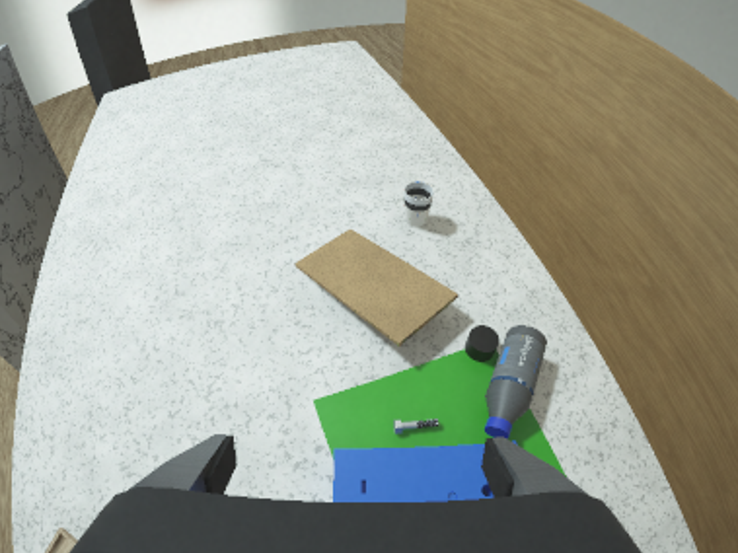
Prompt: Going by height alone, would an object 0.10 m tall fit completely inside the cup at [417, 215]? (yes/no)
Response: No

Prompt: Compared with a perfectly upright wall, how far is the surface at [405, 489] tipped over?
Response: Around 90°

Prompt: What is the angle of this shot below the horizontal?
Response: Around 50°

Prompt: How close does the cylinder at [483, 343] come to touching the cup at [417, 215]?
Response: Around 0.21 m

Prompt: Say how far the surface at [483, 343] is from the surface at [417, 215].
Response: Around 0.24 m

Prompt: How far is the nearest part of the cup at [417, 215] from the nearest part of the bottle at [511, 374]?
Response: Around 0.24 m

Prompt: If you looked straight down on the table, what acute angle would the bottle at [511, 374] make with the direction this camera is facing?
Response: Around 25°

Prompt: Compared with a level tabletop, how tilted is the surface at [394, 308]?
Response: Around 10°

